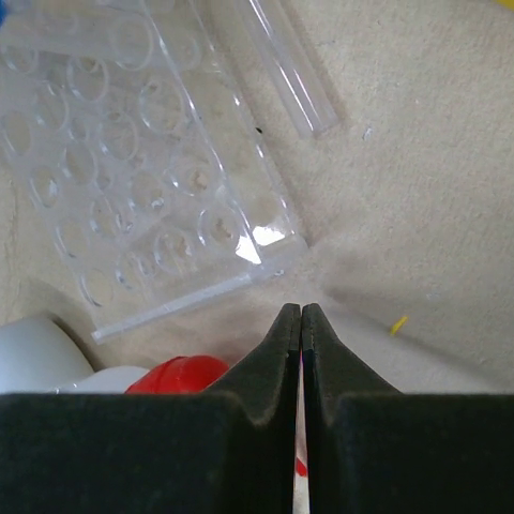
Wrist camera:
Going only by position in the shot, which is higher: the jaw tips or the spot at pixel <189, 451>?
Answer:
The jaw tips.
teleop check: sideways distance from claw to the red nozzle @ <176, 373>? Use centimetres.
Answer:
Left: 4.2 centimetres.
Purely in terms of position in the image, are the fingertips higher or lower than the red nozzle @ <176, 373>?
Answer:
Higher.
